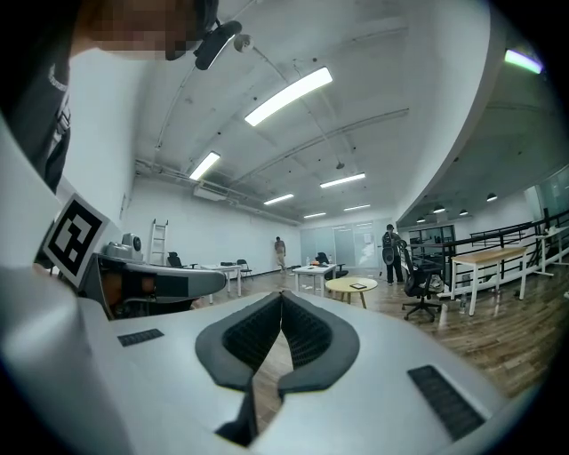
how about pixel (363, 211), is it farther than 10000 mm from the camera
No.
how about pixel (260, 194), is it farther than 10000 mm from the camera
No.
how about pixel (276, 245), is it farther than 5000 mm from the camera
Yes.
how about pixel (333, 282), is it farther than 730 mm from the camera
Yes.
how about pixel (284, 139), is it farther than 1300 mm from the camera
Yes.
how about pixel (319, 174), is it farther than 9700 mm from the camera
No.
